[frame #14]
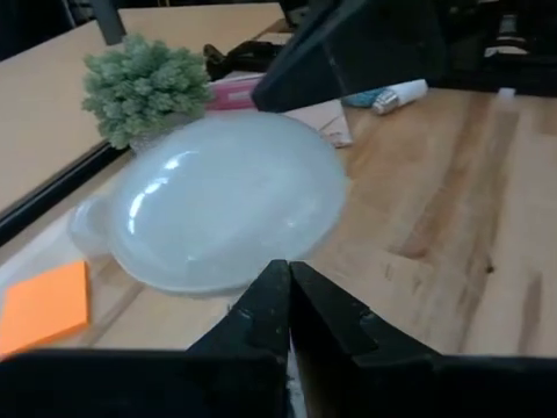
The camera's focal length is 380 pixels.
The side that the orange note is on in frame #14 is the left.
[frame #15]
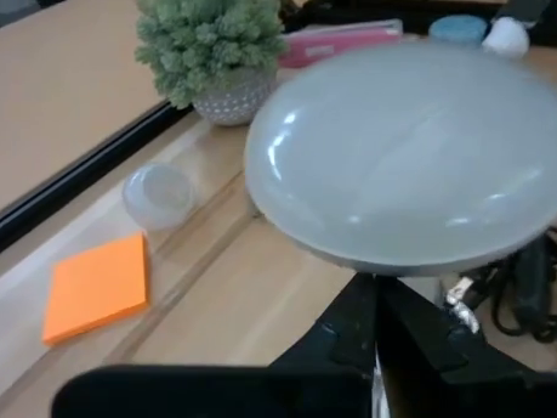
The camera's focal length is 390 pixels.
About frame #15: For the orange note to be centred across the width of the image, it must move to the right.
